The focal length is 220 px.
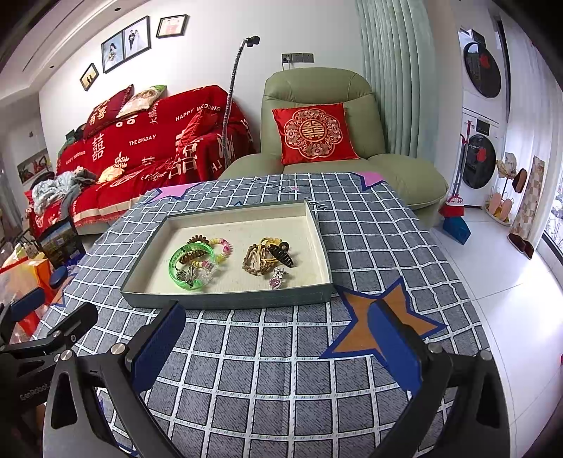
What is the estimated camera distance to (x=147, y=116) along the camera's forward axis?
4.431 feet

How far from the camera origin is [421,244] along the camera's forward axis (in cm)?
31.4

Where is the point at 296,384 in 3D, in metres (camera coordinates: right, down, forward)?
(0.020, 0.138, 0.175)

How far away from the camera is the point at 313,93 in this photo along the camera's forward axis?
1.08 m

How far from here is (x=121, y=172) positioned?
141.6cm

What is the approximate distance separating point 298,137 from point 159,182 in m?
0.79

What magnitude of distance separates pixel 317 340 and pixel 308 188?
0.39 metres

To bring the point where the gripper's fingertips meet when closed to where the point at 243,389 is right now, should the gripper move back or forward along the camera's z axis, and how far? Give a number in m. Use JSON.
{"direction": "forward", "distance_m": 0.045}

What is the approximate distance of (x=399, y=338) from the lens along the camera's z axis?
0.230ft

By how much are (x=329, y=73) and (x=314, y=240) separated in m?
1.30

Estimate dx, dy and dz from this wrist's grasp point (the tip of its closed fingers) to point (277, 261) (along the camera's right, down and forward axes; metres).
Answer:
(0.001, -0.007, 0.177)

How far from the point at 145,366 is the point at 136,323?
235 mm

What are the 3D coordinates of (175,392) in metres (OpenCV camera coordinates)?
(-0.105, 0.159, 0.167)

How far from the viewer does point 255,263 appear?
1.012 feet

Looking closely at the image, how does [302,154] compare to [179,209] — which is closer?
[179,209]

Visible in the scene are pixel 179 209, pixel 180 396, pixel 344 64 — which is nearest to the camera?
pixel 180 396

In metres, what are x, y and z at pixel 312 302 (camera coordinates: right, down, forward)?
(0.044, 0.074, 0.250)

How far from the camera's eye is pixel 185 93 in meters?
1.32

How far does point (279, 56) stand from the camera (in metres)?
1.27

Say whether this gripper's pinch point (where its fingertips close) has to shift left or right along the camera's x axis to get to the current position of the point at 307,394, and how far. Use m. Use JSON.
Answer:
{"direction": "right", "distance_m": 0.029}

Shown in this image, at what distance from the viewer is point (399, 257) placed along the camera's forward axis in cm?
30.2

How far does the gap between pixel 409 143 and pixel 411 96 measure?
283 millimetres

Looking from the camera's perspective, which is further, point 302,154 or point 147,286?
point 302,154

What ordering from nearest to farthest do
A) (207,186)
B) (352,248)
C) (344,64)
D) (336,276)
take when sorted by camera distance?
(336,276) → (352,248) → (207,186) → (344,64)

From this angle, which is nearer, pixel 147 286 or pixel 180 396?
pixel 180 396

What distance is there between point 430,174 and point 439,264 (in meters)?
0.66

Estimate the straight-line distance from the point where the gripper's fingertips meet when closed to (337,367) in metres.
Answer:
0.12
